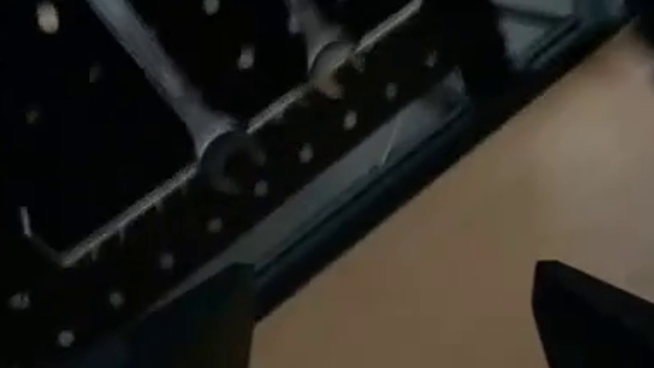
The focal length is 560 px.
**What's the distance from my viewpoint to the point at (618, 159)?**
The depth is 28.7 centimetres.

**what is distance of the pale wooden bench at (613, 186) to the camera**
27.6 centimetres, roughly.

**the point at (343, 36) or the point at (529, 86) nearer to camera**
Should be the point at (343, 36).

**I'd like the distance from the camera to the point at (407, 131).**
I'd say 34.4 centimetres.

**Is the point at (243, 294) farther from the camera than the point at (288, 86)?**
No.

**Please report the distance between the lens and the point at (506, 300).**
Approximately 25.8 centimetres.

